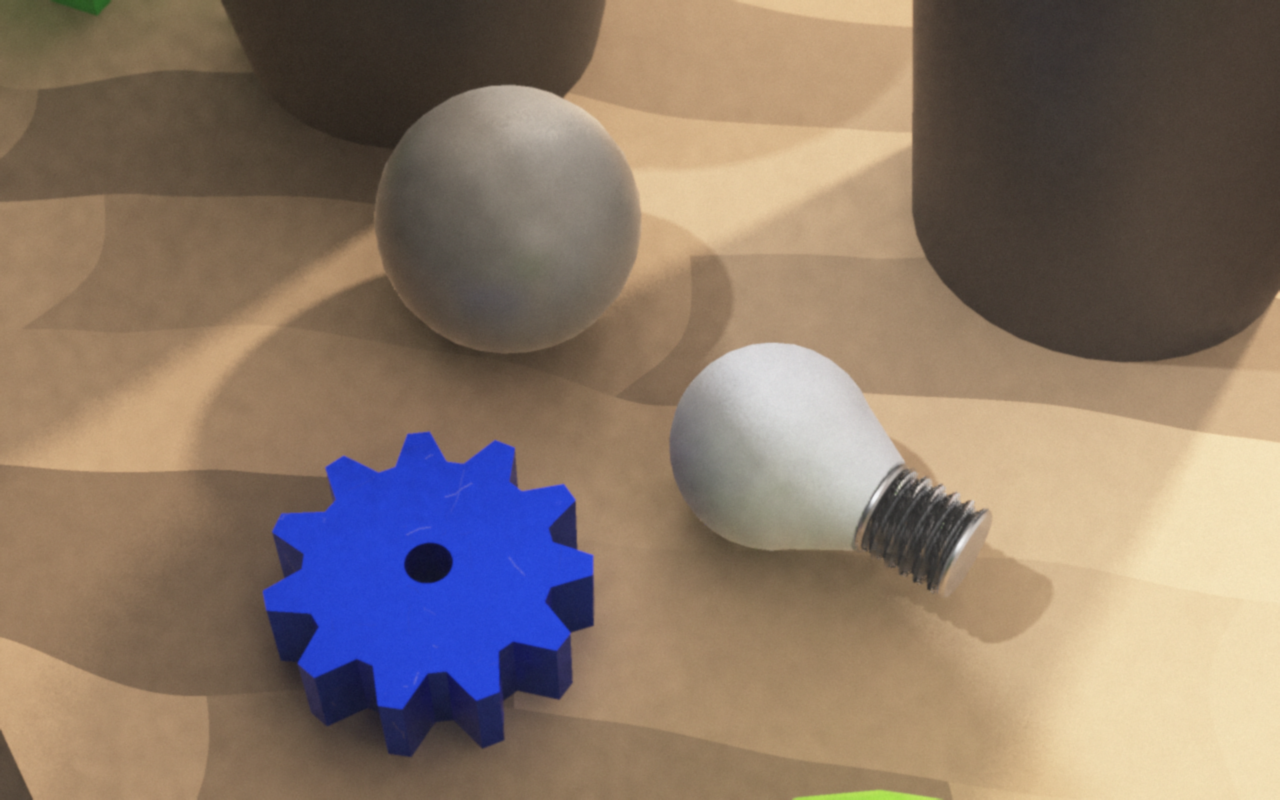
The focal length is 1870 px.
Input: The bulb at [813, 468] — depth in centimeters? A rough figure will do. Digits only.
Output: 25
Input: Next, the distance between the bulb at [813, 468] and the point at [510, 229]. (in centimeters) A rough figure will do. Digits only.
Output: 5
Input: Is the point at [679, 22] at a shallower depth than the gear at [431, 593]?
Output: No
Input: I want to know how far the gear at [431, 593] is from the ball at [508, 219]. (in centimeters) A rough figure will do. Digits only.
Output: 5
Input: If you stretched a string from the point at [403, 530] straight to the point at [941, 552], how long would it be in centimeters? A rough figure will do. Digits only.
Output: 7
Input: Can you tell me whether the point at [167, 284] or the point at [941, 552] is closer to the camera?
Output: point at [941, 552]
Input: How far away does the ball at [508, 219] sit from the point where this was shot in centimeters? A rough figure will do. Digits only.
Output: 26
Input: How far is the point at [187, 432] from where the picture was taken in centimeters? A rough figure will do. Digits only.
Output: 28
